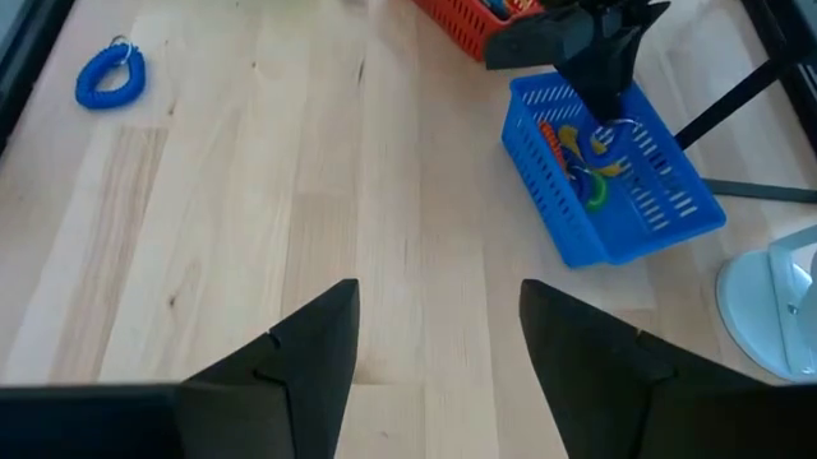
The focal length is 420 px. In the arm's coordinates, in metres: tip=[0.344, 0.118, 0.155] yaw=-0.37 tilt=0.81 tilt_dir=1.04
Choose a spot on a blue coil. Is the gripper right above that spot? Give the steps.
Blue coil: at (120, 52)
Where the gripper would land: (377, 369)
Gap right in the picture ≈ -0.203 m
Gap up in the picture ≈ 0.217 m
Picture right, in the arm's axes = (cos(yaw), sin(yaw)) = (cos(-0.37), sin(-0.37)) = (0.932, -0.362)
Picture up, in the arm's axes = (-sin(yaw), cos(yaw)) = (0.362, 0.932)
Move = gap right × picture right + gap up × picture up = -0.203 × (0.932, -0.362) + 0.217 × (0.362, 0.932) = (-0.111, 0.276) m
Target = tip + move = (0.344, 0.118) + (-0.111, 0.276) = (0.233, 0.394) m
Distance to move = √((-0.111)² + 0.276²) = 0.297 m
Lined up (within 0.02 m)? 0.297 ≥ 0.02, so no
